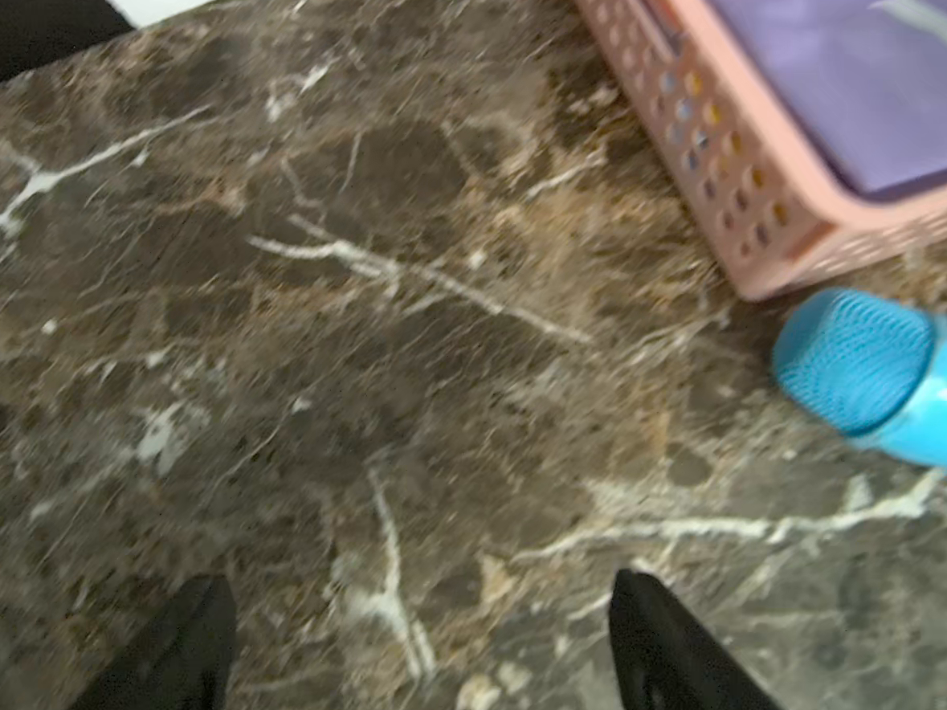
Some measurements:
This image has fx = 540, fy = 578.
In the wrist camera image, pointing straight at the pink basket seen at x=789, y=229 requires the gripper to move up.
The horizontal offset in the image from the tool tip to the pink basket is 4.8 inches to the right.
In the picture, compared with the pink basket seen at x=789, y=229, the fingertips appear lower.
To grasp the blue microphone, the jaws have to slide right.
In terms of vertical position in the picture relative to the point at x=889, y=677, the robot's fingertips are further up.
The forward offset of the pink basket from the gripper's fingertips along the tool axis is 4.2 inches.
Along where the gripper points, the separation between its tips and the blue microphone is 3.4 inches.
